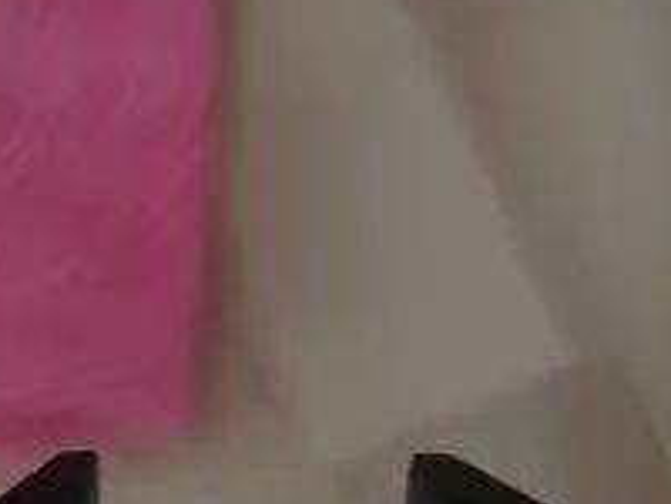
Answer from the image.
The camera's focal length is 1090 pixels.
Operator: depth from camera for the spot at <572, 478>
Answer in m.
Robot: 0.161 metres
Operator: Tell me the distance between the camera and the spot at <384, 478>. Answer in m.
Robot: 0.166 metres
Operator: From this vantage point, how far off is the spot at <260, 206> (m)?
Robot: 0.185 metres
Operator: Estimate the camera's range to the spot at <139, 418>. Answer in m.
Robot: 0.172 metres
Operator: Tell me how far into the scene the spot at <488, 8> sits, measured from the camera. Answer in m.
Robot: 0.188 metres
